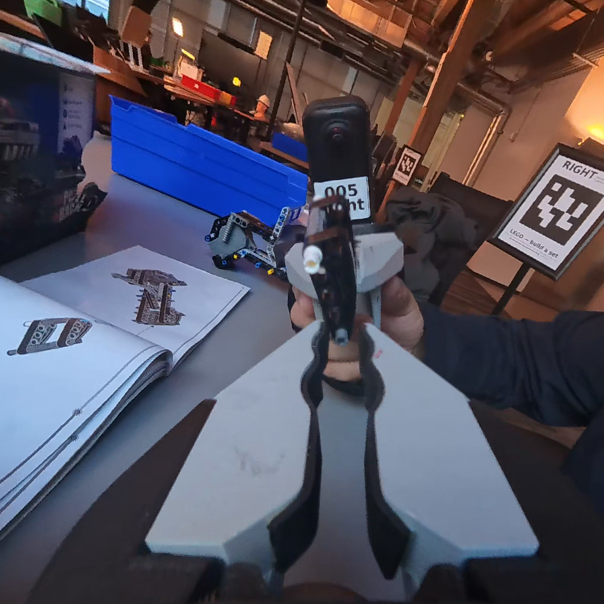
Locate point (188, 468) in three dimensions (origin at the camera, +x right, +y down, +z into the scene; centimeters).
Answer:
(-2.2, 3.3, 7.6)

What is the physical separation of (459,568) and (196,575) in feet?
0.135

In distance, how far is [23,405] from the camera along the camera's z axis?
19.4 centimetres

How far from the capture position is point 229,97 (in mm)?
5286

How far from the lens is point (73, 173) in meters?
0.397

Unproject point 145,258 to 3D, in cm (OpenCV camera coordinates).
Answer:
(-15.5, -3.9, 43.6)

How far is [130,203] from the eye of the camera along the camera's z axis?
0.591 meters

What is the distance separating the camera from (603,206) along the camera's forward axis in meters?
0.981

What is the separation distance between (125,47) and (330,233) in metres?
3.930

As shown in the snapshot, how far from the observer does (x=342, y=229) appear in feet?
0.443

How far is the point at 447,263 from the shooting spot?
1.410 meters

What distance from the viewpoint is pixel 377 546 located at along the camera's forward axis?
70 mm

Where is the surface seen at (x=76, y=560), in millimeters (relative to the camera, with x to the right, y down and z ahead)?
(-35, 41, 61)

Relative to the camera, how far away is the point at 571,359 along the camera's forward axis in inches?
14.21
